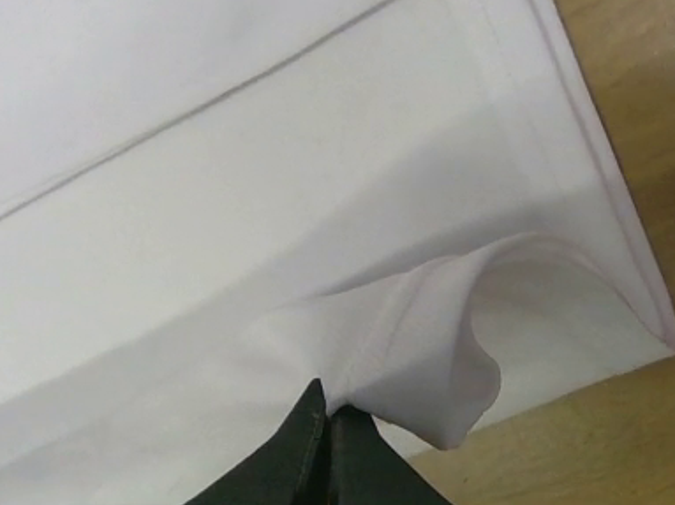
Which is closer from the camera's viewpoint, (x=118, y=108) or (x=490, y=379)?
(x=490, y=379)

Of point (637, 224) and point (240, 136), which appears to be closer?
point (637, 224)

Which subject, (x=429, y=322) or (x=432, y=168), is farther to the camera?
(x=432, y=168)

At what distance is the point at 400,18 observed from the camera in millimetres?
192

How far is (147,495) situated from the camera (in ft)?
0.866

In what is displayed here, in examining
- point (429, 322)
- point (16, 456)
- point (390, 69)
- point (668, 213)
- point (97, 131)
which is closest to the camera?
point (429, 322)

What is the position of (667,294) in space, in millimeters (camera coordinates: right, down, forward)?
(87, 11, 178)

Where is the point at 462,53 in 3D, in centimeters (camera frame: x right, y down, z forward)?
(3.3, -5.3, 18.7)

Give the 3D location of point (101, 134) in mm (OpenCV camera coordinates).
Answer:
(-79, -39, 238)

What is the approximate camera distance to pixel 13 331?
0.273 metres

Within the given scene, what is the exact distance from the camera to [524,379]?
0.196 m

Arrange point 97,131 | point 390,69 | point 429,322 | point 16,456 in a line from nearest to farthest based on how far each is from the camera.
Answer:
point 429,322, point 390,69, point 97,131, point 16,456

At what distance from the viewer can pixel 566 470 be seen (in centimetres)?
19.8

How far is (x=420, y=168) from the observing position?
0.198 metres

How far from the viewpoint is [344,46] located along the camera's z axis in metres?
0.199

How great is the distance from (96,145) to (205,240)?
0.167ft

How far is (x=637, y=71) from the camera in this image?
172mm

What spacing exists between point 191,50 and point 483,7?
0.090 meters

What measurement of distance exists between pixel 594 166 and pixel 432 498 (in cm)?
12.4

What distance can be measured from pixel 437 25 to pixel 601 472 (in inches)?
5.28

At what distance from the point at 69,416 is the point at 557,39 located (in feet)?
0.725

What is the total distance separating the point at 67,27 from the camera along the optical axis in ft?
0.769
